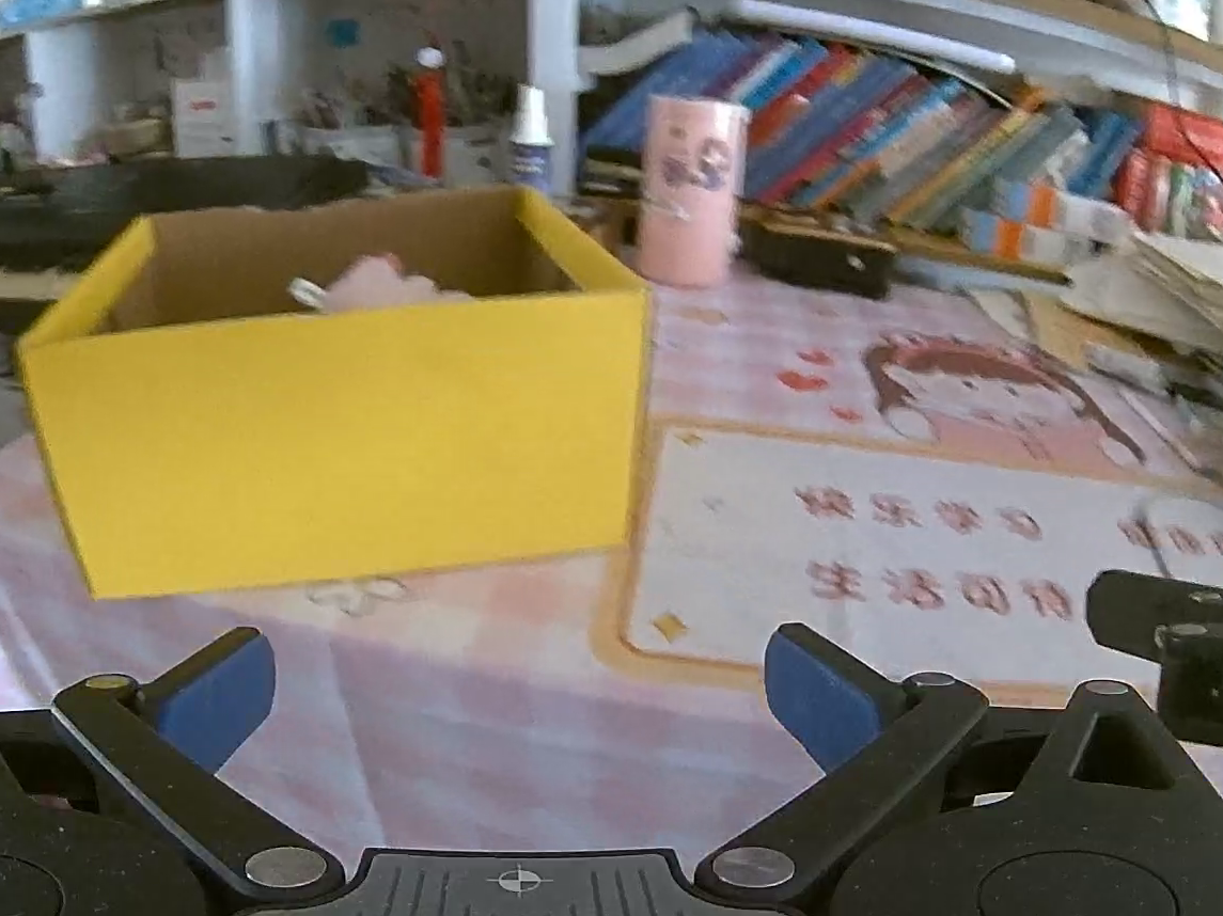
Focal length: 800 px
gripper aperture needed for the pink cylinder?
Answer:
3.2in.
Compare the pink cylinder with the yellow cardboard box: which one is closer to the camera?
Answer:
The yellow cardboard box.
